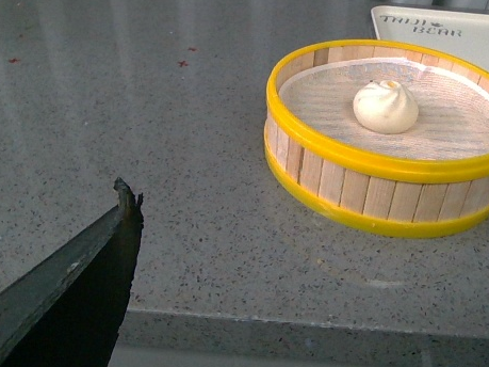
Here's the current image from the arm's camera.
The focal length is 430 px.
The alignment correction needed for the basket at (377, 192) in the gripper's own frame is 6.1 cm right and 11.9 cm down.
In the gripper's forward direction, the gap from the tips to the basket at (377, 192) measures 15.4 cm.
